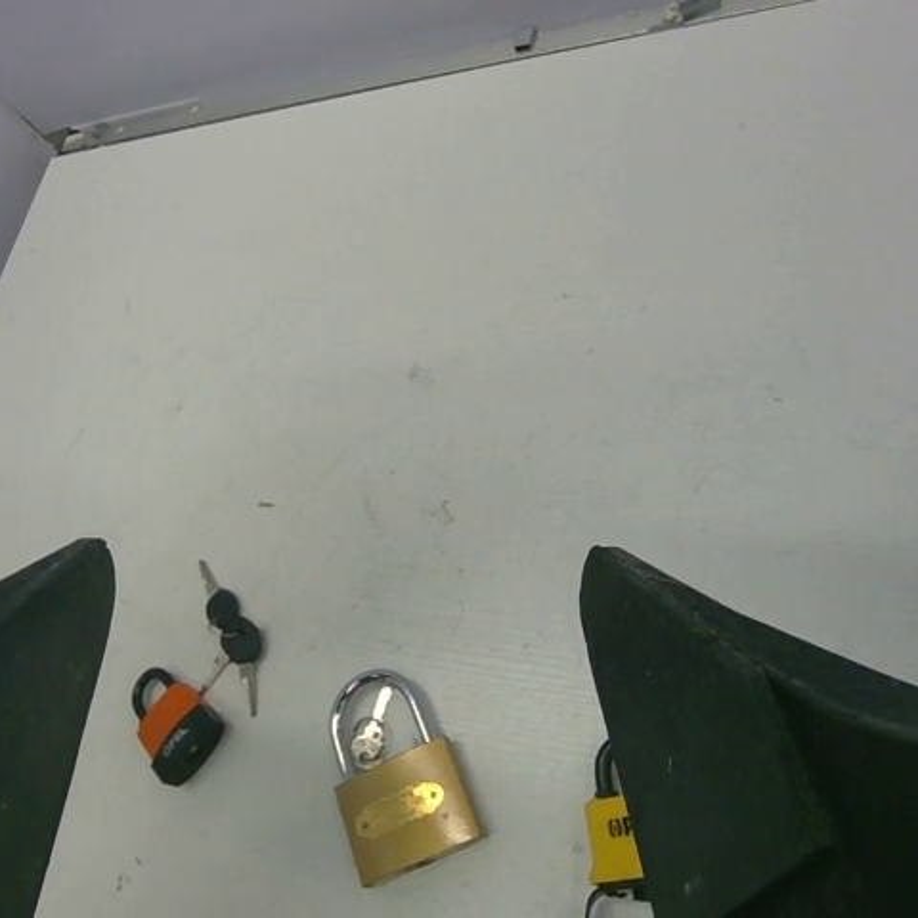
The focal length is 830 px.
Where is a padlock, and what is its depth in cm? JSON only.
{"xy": [410, 813], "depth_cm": 40.3}
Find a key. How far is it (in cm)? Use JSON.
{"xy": [240, 639], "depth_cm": 49.9}
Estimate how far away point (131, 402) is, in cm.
64.4
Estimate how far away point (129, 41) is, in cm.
73.9
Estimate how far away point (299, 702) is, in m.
0.475
